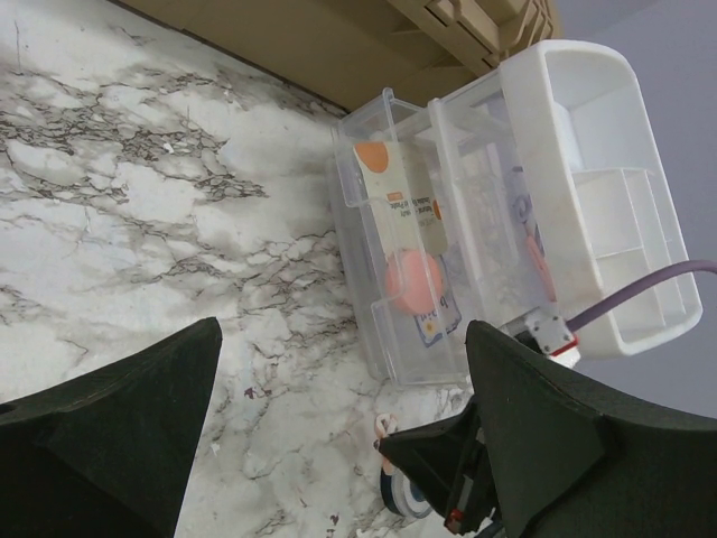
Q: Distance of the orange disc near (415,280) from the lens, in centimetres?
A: Maybe 37.5 cm.
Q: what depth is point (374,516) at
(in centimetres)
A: It's 40.4 cm away.
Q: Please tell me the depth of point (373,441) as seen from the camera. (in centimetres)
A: The depth is 42.4 cm.
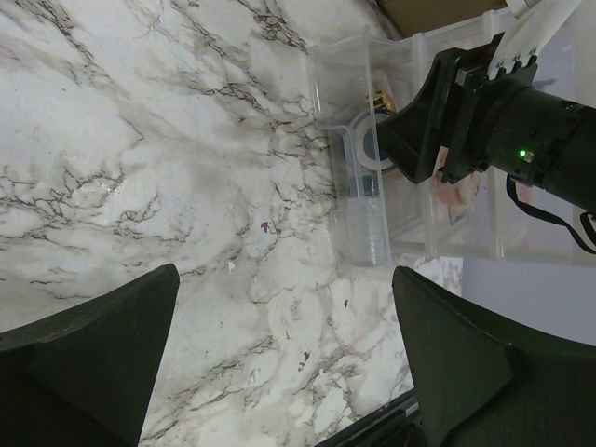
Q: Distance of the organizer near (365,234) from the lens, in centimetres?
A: Maybe 36.5 cm.
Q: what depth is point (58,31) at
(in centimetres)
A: It's 18.2 cm away.
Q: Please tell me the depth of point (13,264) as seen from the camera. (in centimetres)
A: The depth is 17.0 cm.
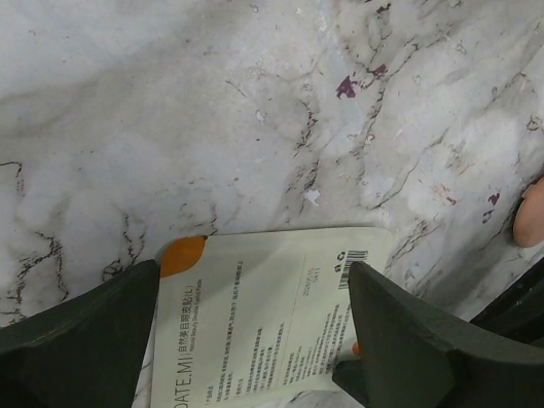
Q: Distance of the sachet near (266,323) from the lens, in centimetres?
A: Maybe 19.0 cm.
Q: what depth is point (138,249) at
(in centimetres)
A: It's 14.6 cm away.
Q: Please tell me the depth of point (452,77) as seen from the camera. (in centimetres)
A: The depth is 18.6 cm.
